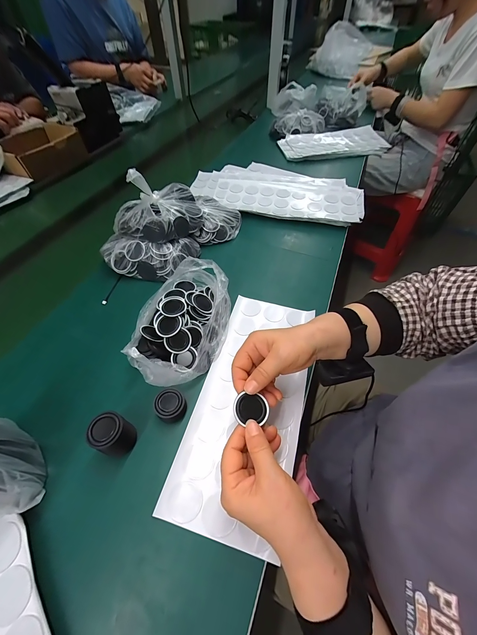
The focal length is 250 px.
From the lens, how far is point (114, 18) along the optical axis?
117.0 centimetres

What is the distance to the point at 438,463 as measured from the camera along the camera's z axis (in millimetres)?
212

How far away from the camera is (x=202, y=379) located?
14.52 inches

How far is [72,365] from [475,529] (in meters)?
0.480

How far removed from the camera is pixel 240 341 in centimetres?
40.2

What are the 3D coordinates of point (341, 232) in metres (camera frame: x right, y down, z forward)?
(0.237, -0.195, 0.579)

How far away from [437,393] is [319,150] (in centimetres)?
82.3

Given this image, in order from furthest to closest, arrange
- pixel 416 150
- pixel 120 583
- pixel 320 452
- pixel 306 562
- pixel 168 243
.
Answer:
pixel 416 150, pixel 168 243, pixel 320 452, pixel 120 583, pixel 306 562

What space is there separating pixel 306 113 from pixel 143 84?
0.853 meters

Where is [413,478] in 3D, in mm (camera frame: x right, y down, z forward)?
(156, 144, 224)

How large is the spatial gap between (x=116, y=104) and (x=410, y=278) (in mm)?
1295

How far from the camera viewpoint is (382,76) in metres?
1.129

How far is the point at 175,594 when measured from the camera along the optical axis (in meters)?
0.238

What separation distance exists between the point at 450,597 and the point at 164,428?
0.293m

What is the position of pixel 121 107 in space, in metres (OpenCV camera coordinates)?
(-0.497, -0.895, 1.072)

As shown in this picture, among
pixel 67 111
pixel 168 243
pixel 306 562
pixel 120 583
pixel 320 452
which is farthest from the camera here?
pixel 67 111

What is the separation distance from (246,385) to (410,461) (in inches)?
6.68

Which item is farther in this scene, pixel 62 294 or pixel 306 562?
pixel 62 294

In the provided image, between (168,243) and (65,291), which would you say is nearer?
(168,243)

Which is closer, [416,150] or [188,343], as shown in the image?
[188,343]

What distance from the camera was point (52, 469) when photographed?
298mm

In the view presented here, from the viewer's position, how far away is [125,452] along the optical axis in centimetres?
30.6

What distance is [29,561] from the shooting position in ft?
0.798
